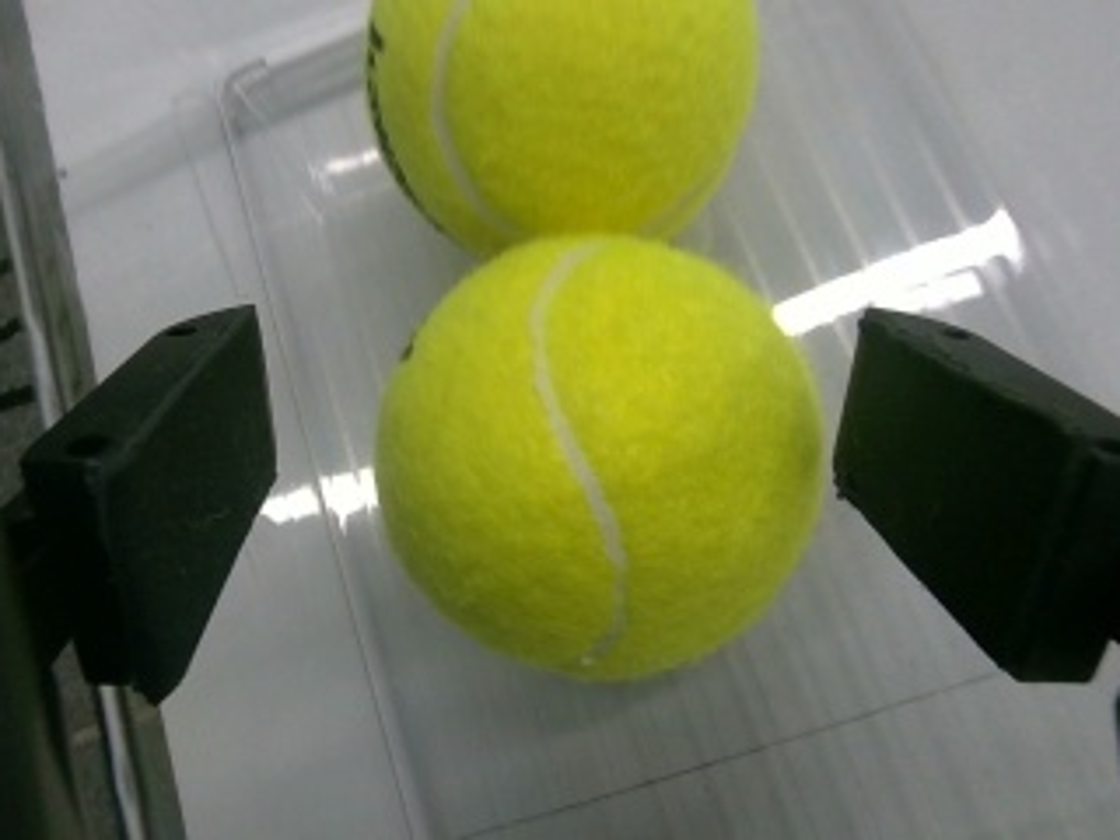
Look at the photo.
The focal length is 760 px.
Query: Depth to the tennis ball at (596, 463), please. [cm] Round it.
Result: 9 centimeters.
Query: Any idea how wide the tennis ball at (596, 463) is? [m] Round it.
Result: 0.06 meters.
